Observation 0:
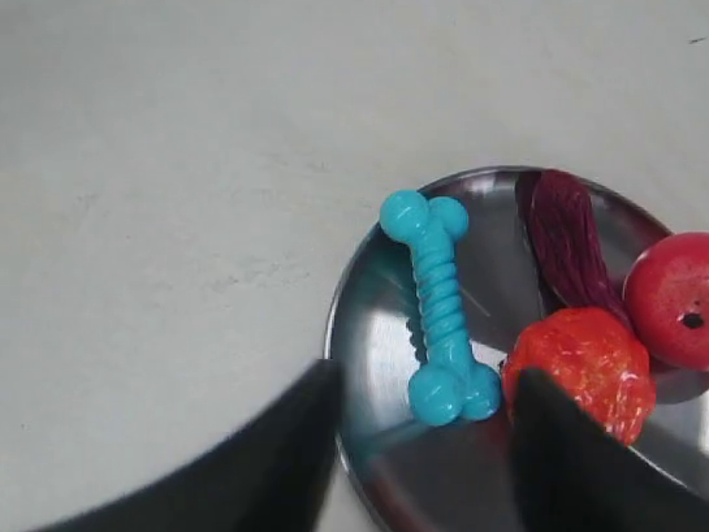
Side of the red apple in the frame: right.
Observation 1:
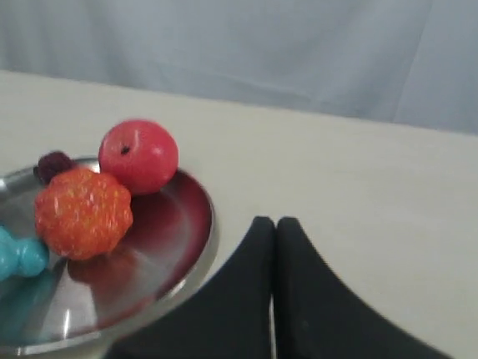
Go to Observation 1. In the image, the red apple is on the left.
